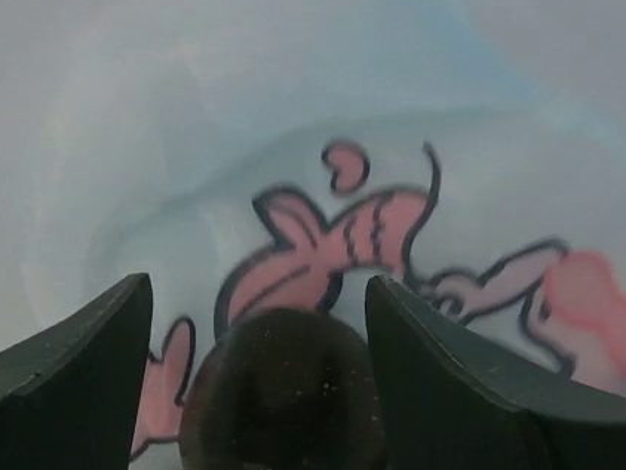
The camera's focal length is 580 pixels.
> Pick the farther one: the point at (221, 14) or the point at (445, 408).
point at (221, 14)
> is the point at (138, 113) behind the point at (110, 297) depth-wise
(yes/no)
yes
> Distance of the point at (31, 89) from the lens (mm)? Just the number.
242
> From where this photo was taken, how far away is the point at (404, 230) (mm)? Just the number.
242
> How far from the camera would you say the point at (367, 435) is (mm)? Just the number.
170
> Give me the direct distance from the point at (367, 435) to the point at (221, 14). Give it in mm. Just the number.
194
